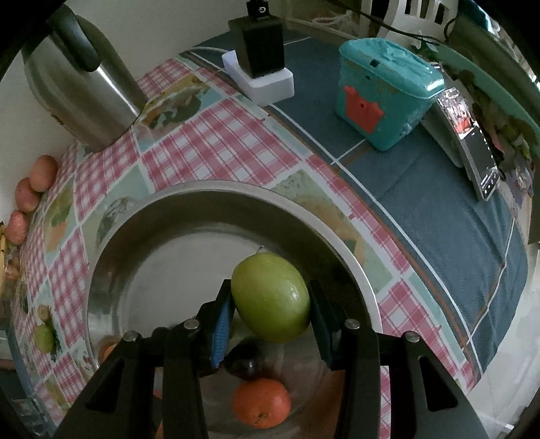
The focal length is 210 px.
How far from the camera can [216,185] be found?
131 mm

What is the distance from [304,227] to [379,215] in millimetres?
73

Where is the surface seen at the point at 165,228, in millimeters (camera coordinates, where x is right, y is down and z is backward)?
(-82, -3, -149)

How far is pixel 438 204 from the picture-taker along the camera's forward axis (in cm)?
14.3

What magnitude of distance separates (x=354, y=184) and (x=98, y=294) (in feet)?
0.785

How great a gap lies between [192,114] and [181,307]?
0.657ft

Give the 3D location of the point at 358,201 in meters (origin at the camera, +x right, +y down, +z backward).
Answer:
(0.071, -0.024, -0.151)

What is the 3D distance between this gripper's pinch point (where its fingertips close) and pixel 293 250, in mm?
29

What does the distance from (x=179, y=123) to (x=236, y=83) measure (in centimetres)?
8.6

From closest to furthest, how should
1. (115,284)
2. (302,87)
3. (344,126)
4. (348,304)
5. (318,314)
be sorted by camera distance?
1. (318,314)
2. (348,304)
3. (115,284)
4. (344,126)
5. (302,87)

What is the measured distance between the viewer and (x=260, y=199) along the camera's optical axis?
12.5cm

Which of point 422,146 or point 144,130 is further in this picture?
point 144,130

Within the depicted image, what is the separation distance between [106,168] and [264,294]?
0.255 metres

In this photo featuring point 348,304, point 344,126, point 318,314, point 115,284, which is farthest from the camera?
point 344,126

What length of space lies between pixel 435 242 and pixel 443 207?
0.130 ft

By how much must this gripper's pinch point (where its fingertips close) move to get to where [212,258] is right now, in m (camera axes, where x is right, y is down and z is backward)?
(-0.044, -0.017, -0.021)

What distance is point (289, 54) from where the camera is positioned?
0.726 feet

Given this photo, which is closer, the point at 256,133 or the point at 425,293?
the point at 425,293

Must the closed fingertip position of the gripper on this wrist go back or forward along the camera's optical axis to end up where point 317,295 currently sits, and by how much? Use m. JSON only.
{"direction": "back", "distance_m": 0.031}

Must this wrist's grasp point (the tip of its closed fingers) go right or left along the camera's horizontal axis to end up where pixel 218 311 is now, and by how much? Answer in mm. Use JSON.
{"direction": "left", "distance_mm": 24}

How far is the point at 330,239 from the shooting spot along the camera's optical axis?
0.371 ft

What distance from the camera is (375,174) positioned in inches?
6.16

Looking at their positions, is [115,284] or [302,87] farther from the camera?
[302,87]

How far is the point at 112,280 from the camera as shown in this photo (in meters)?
0.139

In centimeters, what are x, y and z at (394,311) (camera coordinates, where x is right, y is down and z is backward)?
(9.3, 5.8, -12.5)

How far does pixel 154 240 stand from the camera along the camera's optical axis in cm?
15.1

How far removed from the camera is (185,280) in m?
0.149
